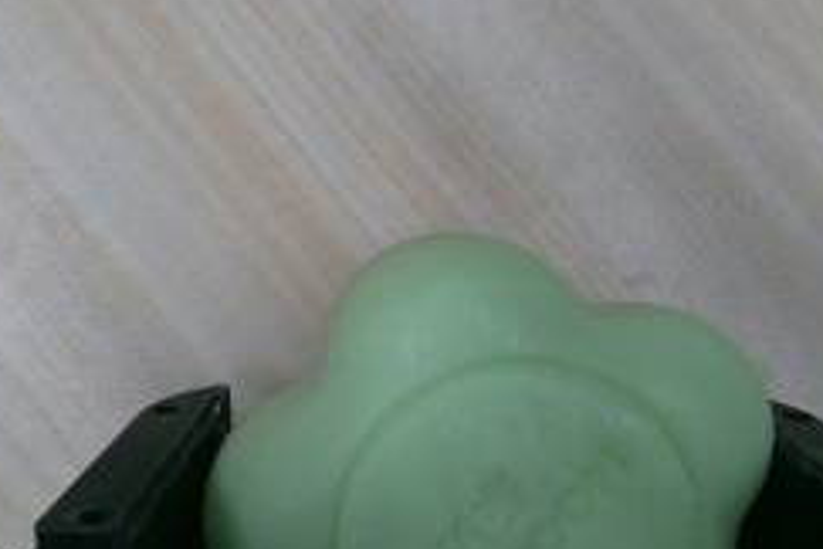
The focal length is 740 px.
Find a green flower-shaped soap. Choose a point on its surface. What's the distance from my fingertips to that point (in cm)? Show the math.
Where the fingertips would meet: pixel (453, 422), depth: about 11.2 cm
Green flower-shaped soap: pixel (479, 496), depth: about 6.7 cm
Forward = object depth - fingertip depth = 6.7 - 11.2 = -4.5 cm
Right of the fingertips: about -0.1 cm
Down from the fingertips: about 0.4 cm
Straight-line distance = sqrt(forward^2 + right^2 + down^2) = sqrt((-4.5)^2 + (-0.1)^2 + 0.4^2) = 4.5 cm
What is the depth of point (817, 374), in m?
0.11
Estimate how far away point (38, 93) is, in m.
0.11
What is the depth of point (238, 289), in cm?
11.2
